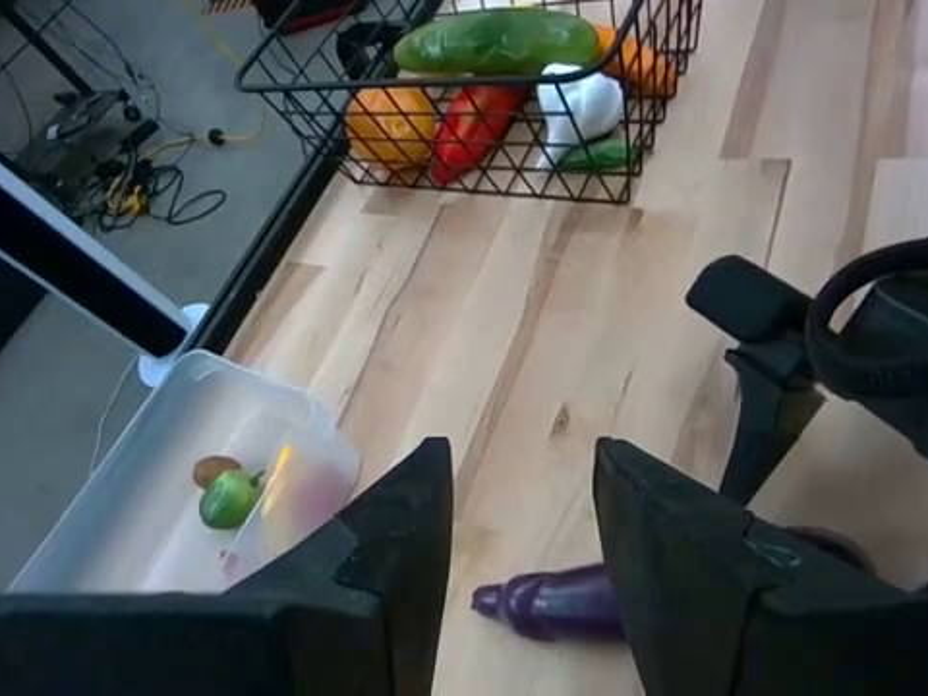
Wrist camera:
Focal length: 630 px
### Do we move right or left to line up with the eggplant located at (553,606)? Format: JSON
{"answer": "right"}

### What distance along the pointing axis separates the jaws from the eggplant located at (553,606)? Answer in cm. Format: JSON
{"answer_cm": 12.5}

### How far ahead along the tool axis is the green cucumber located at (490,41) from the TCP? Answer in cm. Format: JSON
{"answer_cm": 39.6}

